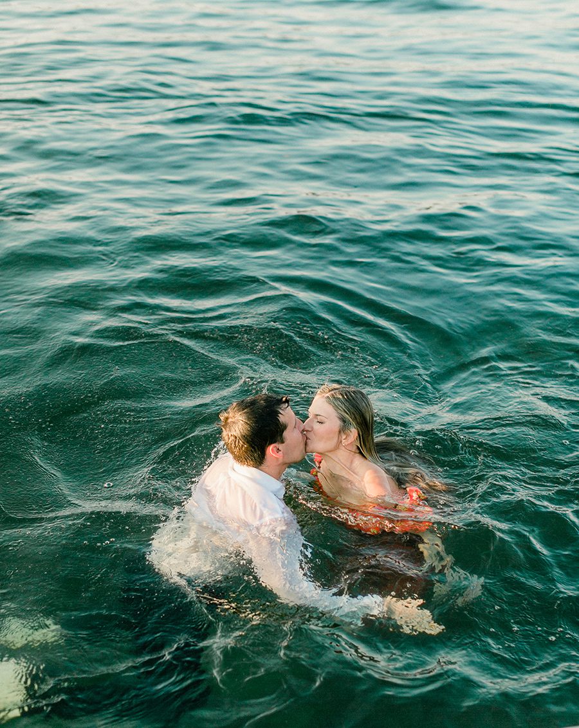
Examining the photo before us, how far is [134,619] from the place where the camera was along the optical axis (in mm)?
5363

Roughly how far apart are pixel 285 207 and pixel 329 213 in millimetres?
683

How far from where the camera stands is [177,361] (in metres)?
8.55

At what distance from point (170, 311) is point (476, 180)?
6.80 meters

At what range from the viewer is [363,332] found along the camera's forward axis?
30.3ft

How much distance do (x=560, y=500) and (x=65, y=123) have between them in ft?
40.9

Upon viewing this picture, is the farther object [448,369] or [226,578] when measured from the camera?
[448,369]

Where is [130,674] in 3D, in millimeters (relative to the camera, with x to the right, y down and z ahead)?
(-980, 1913, 5004)

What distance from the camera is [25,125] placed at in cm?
1537

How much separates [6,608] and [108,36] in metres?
20.2

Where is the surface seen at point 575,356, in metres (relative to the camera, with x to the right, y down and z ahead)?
(3.12, -0.08, 8.87)

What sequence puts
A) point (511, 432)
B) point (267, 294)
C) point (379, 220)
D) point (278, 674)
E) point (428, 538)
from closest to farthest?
point (278, 674) → point (428, 538) → point (511, 432) → point (267, 294) → point (379, 220)

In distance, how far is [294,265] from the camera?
35.4 feet

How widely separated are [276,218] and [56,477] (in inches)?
250

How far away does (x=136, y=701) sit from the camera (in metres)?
4.86

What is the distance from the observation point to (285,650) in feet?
17.1

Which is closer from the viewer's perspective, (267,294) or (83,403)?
(83,403)

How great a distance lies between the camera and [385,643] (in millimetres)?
5289

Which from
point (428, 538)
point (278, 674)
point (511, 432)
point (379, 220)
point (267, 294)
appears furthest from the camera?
point (379, 220)

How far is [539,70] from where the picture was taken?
1989 centimetres

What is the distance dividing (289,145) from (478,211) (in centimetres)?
412

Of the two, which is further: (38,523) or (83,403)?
(83,403)

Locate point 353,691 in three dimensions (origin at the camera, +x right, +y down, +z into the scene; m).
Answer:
(0.39, 2.00, 4.95)
